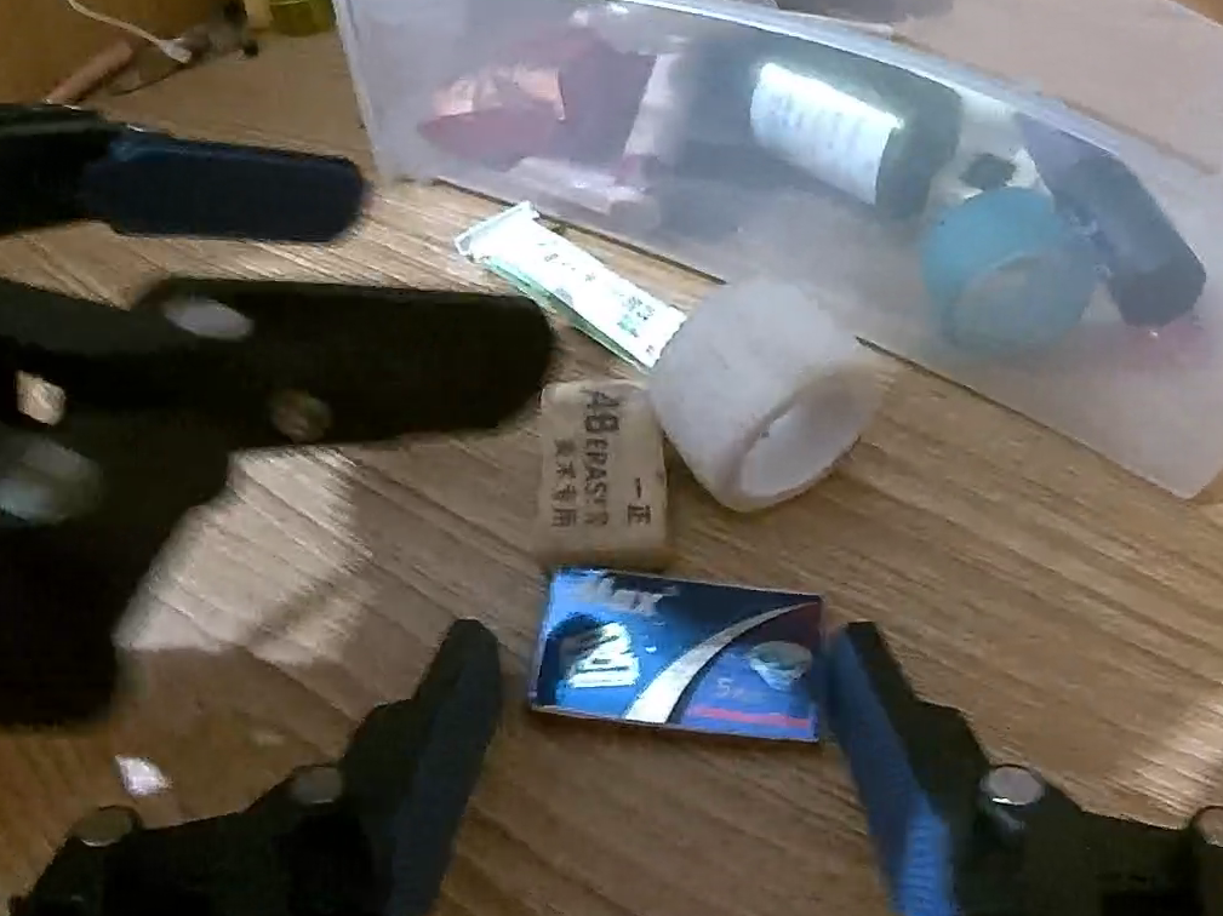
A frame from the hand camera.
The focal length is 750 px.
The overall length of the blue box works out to 0.047 m.
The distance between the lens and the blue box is 0.121 m.
